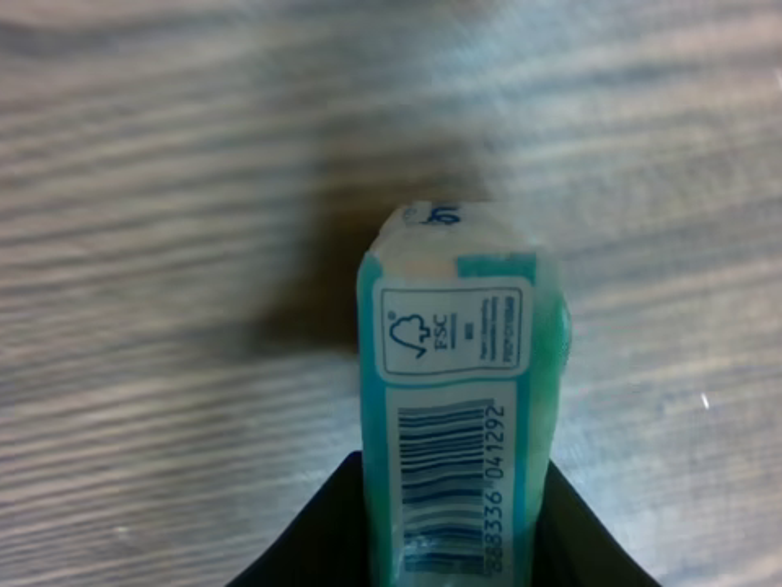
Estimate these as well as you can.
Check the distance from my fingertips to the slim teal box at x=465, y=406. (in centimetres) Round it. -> 3 cm.
